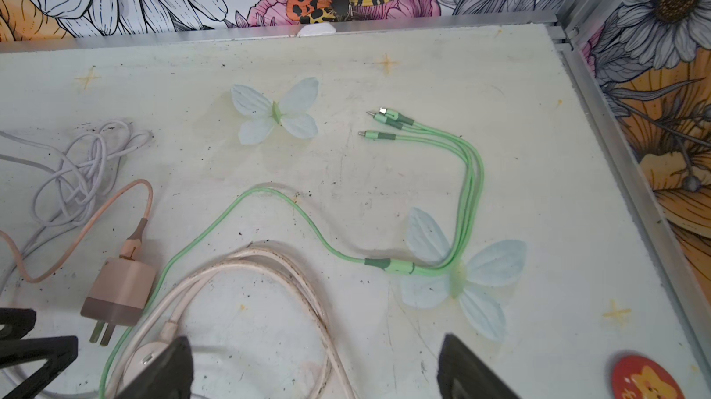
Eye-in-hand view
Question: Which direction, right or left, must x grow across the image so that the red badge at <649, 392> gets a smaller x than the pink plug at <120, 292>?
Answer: left

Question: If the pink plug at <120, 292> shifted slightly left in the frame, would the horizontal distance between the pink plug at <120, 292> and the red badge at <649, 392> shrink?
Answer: no

